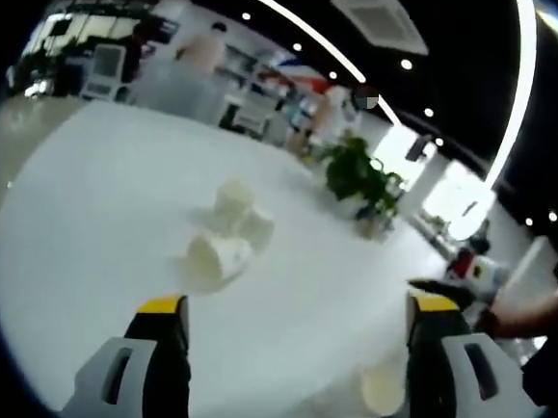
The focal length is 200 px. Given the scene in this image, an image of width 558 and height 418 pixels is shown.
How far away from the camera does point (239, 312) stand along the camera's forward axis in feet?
0.86

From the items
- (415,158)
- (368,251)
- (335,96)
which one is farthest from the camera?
(415,158)

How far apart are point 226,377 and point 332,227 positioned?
1.886 ft

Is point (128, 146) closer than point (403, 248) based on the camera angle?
Yes

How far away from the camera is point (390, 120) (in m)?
5.16

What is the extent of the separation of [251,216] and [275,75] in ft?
17.71

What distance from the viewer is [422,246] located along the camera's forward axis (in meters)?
1.28

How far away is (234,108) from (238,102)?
98 mm

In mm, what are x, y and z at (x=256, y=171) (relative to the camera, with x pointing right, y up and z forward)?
(-81, 135, 741)

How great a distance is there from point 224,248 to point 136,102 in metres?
0.93

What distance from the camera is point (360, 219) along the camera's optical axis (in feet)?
2.71

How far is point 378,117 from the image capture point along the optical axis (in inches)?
214.09

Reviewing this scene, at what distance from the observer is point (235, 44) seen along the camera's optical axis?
3579 millimetres

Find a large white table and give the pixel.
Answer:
(107, 204)

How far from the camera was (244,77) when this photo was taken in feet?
13.68

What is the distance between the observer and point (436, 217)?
3.41 meters

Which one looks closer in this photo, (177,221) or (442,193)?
(177,221)

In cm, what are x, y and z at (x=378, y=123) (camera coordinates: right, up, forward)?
(303.9, 266.7, 544.9)
